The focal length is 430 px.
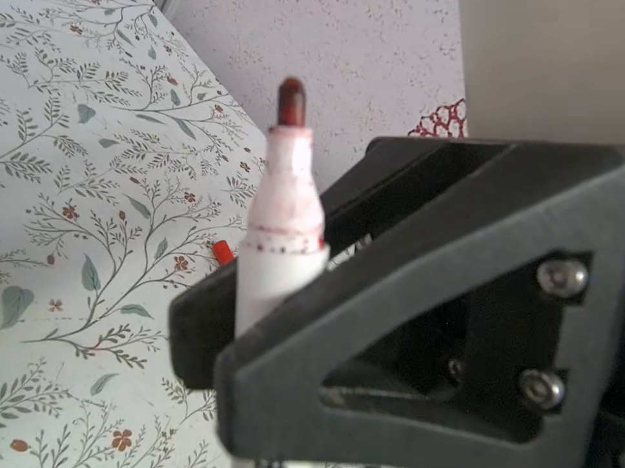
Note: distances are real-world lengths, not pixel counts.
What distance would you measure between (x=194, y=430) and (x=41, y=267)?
16.3cm

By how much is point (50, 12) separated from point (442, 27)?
1.599 ft

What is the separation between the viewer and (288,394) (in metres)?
0.065

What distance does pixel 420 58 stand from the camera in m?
0.614

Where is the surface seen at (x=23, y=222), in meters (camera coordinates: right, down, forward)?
(-0.228, -0.009, 0.317)

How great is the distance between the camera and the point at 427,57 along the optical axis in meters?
0.610

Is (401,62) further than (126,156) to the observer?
Yes

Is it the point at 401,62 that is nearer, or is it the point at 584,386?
the point at 584,386

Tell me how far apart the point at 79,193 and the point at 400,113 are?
0.448 m

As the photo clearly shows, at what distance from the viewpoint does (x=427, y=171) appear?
111 millimetres

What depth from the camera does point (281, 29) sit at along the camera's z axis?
679 mm

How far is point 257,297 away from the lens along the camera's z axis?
0.071m

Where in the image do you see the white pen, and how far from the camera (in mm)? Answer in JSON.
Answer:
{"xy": [271, 278], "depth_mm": 70}

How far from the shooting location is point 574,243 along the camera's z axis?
0.258ft

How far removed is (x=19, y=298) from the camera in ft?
0.931

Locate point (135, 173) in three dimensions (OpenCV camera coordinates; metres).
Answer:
(-0.185, -0.059, 0.431)

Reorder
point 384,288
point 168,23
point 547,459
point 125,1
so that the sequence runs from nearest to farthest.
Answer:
point 384,288, point 547,459, point 125,1, point 168,23

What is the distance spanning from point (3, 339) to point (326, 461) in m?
0.282
